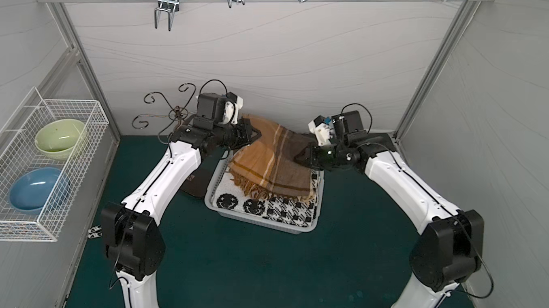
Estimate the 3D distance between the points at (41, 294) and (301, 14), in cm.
108.2
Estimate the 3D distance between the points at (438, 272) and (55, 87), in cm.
97.6
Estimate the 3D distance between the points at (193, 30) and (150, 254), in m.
0.69
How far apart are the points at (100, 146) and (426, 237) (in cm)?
75.4
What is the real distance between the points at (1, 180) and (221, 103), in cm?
50.3
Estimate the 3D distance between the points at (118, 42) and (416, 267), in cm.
100.9
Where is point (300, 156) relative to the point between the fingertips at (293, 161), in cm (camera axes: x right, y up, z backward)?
1.3, 1.4, 2.6
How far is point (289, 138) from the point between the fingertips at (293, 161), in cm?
7.9
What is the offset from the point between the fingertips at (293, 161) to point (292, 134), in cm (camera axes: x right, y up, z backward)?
0.1, 8.0, -3.9
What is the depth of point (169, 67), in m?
1.01
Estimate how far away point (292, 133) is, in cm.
90.3
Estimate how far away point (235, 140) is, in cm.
74.8
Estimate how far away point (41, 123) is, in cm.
76.6
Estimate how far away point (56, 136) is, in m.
0.74
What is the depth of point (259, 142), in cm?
82.3
